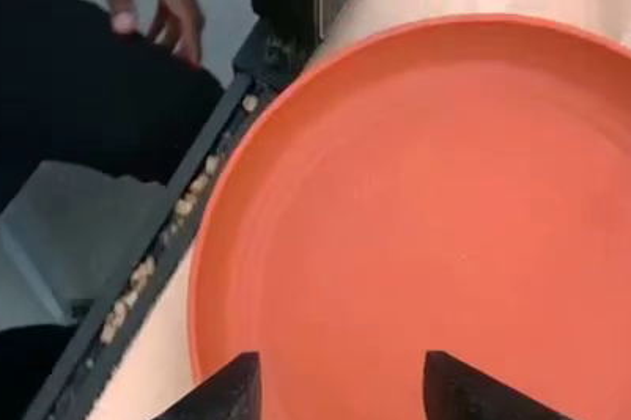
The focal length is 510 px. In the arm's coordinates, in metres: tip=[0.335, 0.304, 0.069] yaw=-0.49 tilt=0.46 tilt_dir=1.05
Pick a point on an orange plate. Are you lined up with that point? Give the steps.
Orange plate: pixel (490, 203)
Going straight down, the gripper lands at: (329, 356)
Offset right in the image ≈ 0.057 m
Offset up in the image ≈ 0.054 m
Image right, in the arm's axes = (cos(yaw), sin(yaw)) = (cos(-0.49), sin(-0.49)) = (0.882, -0.471)
Image up, in the arm's axes = (-sin(yaw), cos(yaw)) = (0.471, 0.882)
Move = offset right · image right + offset up · image up = 0.057 · (0.882, -0.471) + 0.054 · (0.471, 0.882) = (0.076, 0.021) m
New position = tip + move = (0.335, 0.304) + (0.076, 0.021) = (0.411, 0.325) m
Length of the move = √(0.076² + 0.021²) = 0.079 m
Lined up (within 0.02 m)? 0.079 ≥ 0.02, so no
